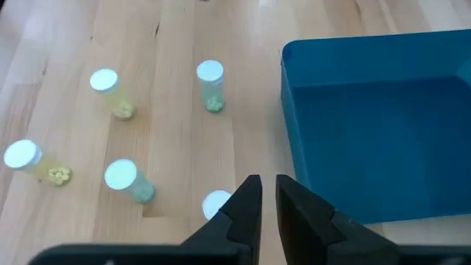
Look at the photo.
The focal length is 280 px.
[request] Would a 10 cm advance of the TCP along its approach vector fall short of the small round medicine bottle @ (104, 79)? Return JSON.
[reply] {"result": true}
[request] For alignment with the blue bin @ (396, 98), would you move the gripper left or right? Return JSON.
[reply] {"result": "right"}
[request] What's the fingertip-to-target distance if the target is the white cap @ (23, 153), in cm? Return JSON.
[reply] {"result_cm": 22.4}
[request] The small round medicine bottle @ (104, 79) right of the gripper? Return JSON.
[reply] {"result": false}
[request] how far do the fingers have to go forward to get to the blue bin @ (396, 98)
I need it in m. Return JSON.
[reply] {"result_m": 0.234}
